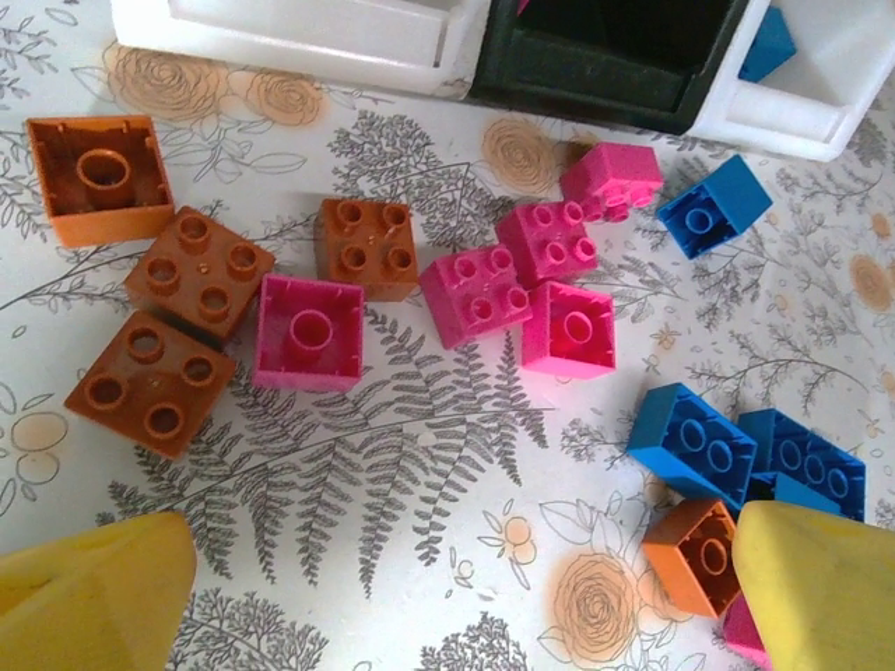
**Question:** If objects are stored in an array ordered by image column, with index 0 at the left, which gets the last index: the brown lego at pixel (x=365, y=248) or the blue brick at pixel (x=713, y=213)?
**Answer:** The blue brick.

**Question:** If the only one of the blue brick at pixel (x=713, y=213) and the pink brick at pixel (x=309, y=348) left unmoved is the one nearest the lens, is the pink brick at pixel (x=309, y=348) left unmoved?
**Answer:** Yes.

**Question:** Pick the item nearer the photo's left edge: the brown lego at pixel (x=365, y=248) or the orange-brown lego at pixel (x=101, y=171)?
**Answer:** The orange-brown lego.

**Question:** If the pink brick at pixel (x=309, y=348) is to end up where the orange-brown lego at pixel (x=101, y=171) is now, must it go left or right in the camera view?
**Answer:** Left.

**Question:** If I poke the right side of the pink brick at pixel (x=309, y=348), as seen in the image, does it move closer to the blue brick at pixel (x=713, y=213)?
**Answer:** No.

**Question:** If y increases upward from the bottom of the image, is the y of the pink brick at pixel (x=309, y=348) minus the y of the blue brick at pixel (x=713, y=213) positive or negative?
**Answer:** Negative.

